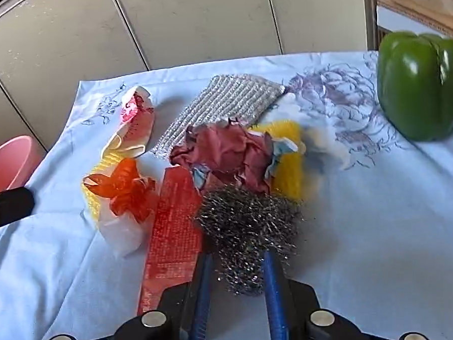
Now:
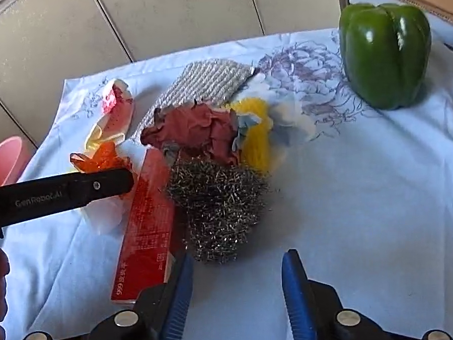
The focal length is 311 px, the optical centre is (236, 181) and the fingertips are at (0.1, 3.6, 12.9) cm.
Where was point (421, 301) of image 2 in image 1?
[451, 339]
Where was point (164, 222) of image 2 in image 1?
[191, 250]
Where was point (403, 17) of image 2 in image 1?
[447, 51]
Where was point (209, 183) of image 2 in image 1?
[243, 211]
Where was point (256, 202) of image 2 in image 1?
[291, 232]
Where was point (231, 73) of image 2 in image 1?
[260, 91]
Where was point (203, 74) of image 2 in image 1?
[231, 89]
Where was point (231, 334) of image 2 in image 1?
out of view
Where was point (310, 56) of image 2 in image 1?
[342, 79]
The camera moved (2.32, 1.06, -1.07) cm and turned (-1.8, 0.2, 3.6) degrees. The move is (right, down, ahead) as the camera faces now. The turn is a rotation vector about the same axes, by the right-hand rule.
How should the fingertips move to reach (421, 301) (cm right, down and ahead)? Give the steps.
In image 1: (451, 339)
Lens distortion: too large to triangulate
Estimated depth ≈ 14.0 cm
Right of the camera ≈ 10.2 cm
Down from the camera ≈ 6.7 cm
Offset = (right, down, depth) - fingertips = (10.2, 6.7, 14.0) - (0.1, 3.6, 12.9) = (10.1, 3.1, 1.1) cm
Is that point where the fingertips would close? no
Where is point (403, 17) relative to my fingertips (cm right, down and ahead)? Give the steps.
In image 1: (447, 51)
Lens distortion: too large to triangulate
Estimated depth ≈ 17.8 cm
Right of the camera ≈ 12.1 cm
Down from the camera ≈ -11.8 cm
Offset = (right, down, depth) - fingertips = (12.1, -11.8, 17.8) - (0.1, 3.6, 12.9) = (12.0, -15.4, 4.9) cm
Is that point where the fingertips would close? no
